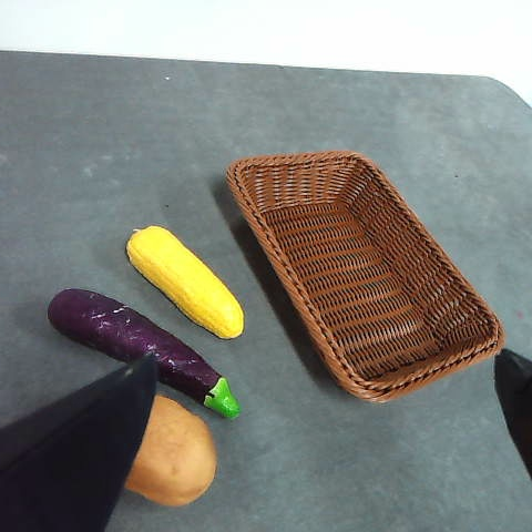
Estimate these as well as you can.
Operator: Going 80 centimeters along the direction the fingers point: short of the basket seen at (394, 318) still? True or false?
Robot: false
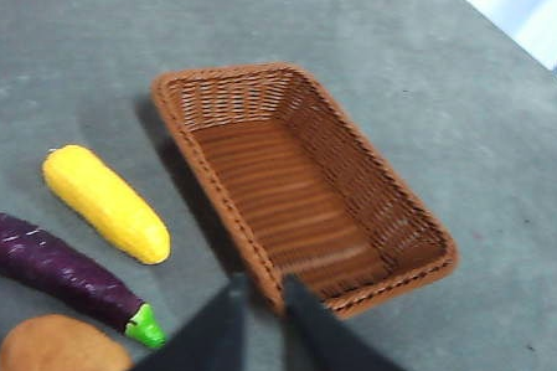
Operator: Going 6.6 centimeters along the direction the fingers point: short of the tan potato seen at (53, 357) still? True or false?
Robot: true
